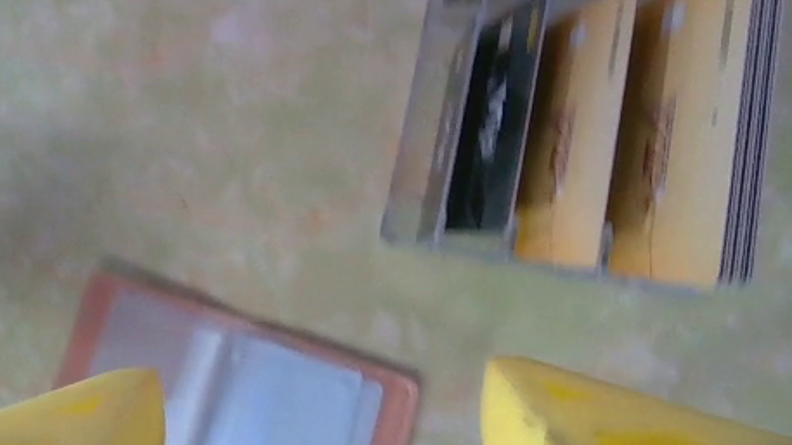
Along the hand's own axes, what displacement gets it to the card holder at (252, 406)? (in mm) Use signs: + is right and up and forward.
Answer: [-26, -158, 145]
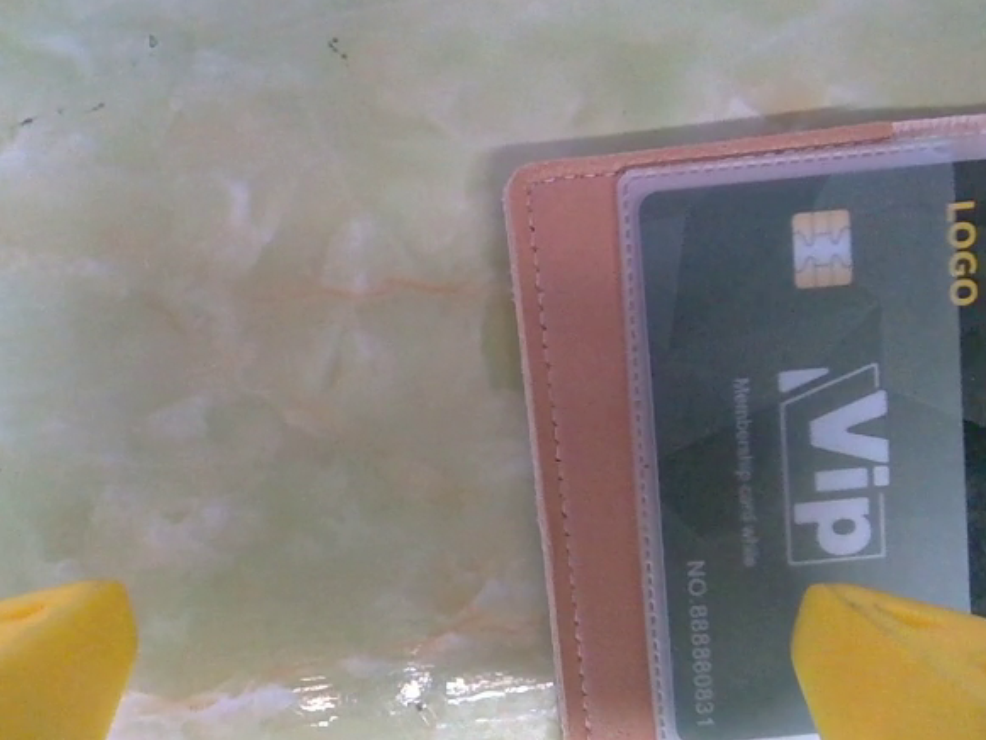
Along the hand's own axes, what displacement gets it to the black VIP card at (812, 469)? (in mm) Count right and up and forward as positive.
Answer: [53, 9, 13]
